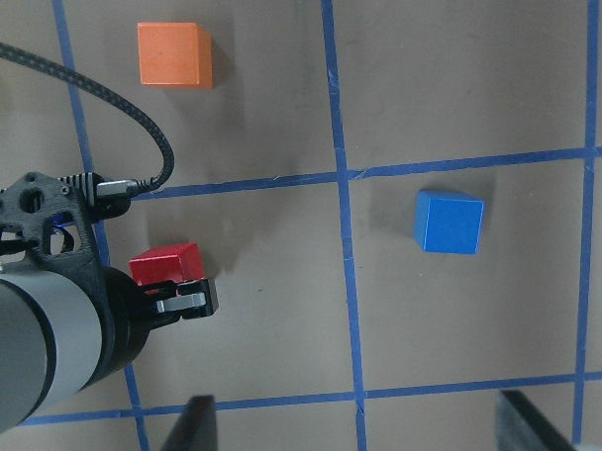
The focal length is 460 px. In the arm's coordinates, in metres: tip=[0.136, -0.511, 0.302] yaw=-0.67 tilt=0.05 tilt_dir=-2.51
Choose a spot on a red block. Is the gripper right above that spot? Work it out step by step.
Red block: pixel (176, 262)
Going straight down, the gripper lands at: (335, 245)
Offset right in the picture ≈ -0.143 m
Offset up in the picture ≈ -0.002 m
Picture right, in the arm's axes = (cos(yaw), sin(yaw)) = (cos(-0.67), sin(-0.67)) = (0.784, -0.621)
Picture up, in the arm's axes = (-sin(yaw), cos(yaw)) = (0.621, 0.784)
Move = offset right · picture right + offset up · picture up = -0.143 · (0.784, -0.621) + (-0.002) · (0.621, 0.784) = (-0.113, 0.087) m
Target = tip + move = (0.136, -0.511) + (-0.113, 0.087) = (0.023, -0.424) m
Length of the move = √((-0.113)² + 0.087²) = 0.143 m
Lined up (within 0.02 m)? 0.143 ≥ 0.02, so no
